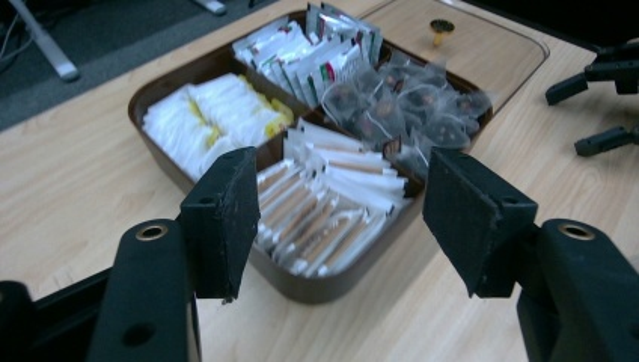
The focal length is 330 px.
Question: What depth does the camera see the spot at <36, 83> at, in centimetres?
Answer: 141.9 cm.

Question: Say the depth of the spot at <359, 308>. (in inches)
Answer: 9.8 in.

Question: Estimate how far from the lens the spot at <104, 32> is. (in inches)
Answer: 65.3 in.

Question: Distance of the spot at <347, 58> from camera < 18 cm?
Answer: No.

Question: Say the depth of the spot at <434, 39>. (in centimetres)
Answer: 44.1 cm.

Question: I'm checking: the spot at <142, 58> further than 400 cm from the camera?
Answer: No.

